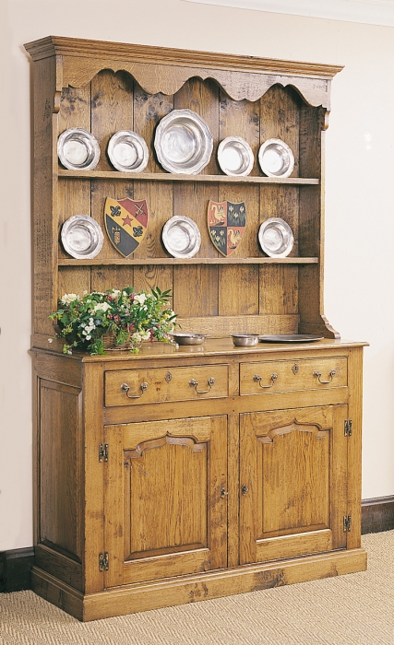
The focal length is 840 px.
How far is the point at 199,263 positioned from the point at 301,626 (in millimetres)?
1602

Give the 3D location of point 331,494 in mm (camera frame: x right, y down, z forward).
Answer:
(614, 785, 3846)

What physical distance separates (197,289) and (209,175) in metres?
0.55

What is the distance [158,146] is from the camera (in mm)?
3852

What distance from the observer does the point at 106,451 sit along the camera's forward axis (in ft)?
11.0

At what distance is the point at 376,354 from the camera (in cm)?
452

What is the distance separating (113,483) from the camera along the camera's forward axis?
338 centimetres

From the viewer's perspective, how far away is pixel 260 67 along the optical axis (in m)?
3.84

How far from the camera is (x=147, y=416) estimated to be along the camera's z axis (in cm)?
344

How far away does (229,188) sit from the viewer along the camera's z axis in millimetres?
4074

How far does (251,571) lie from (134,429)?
2.80 ft

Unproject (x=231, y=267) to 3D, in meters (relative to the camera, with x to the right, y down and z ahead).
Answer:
(0.17, -0.27, 4.12)

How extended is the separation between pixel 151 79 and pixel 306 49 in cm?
100

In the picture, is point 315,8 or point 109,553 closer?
point 109,553

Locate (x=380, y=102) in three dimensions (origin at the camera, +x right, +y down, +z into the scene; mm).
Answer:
(960, -1150, 4406)

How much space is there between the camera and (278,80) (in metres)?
3.91

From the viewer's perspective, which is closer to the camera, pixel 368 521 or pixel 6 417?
pixel 6 417

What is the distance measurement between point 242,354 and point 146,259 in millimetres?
592

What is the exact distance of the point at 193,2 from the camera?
3955 mm

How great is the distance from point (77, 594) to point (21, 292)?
1.29 metres
